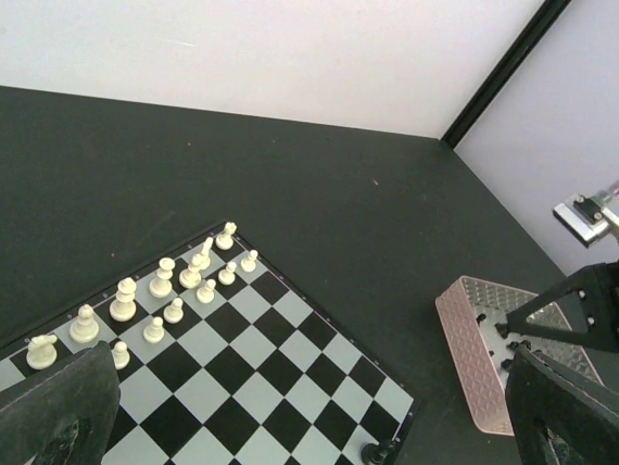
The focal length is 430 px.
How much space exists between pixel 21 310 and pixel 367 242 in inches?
15.28

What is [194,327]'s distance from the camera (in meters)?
0.363

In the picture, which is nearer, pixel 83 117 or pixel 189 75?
pixel 83 117

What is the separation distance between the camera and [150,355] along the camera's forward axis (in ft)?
1.086

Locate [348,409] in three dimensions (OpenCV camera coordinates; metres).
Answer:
(0.034, 0.154, 0.372)

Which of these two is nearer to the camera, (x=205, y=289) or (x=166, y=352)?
(x=166, y=352)

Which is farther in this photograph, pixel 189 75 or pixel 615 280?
pixel 189 75

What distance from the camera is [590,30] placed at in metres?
0.740

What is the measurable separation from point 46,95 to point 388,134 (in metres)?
0.581

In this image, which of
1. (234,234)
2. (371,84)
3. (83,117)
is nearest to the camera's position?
(234,234)

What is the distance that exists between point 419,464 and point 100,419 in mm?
367

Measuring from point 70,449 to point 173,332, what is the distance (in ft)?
0.917

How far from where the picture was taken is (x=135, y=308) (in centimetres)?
34.6

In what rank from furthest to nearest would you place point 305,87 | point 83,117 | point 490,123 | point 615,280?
point 490,123 > point 305,87 > point 83,117 > point 615,280

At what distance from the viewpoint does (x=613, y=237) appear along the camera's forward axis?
2.385ft

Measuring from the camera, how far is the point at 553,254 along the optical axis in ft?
2.658

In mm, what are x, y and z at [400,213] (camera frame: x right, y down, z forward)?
(139, -29, 653)

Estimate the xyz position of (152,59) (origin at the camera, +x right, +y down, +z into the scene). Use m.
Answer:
(-0.208, -0.230, 0.560)

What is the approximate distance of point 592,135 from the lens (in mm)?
745

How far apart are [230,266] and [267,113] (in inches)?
15.28

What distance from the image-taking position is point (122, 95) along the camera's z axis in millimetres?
580

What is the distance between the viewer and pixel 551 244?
32.01 inches

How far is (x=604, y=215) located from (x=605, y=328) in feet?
0.292
